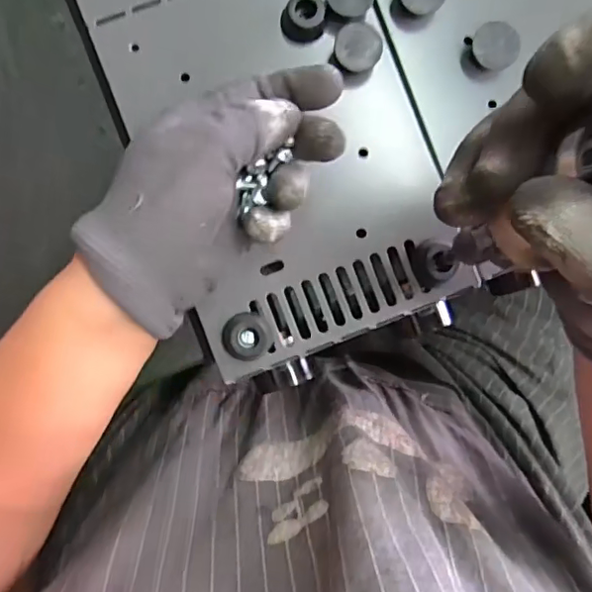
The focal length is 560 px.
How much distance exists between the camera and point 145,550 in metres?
0.25

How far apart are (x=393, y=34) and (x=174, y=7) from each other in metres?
0.12

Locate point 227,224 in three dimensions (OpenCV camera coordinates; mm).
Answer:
(-31, -32, 249)

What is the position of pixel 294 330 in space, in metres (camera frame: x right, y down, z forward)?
(-0.001, 0.018, 0.300)

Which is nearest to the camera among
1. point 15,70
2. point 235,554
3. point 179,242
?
point 179,242

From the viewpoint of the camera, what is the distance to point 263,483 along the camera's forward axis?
295mm

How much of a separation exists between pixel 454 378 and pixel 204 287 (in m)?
0.29

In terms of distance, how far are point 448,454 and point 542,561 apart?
0.273ft

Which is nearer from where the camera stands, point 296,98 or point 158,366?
point 296,98

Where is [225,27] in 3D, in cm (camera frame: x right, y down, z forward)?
(-3.8, -14.6, 29.7)

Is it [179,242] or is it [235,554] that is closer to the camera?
[179,242]

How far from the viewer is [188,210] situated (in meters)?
0.22

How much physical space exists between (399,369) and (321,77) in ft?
0.92

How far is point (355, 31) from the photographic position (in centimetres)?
28.2

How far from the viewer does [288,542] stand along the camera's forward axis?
254mm

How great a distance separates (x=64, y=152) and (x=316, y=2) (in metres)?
0.16

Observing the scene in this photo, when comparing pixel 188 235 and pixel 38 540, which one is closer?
pixel 188 235

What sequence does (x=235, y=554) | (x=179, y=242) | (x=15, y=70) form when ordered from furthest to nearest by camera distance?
(x=15, y=70), (x=235, y=554), (x=179, y=242)

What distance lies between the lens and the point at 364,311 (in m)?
0.30

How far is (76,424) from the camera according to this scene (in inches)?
9.65

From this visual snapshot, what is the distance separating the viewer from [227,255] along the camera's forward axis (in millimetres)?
258

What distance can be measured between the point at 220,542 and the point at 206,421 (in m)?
0.12

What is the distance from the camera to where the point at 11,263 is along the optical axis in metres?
0.30
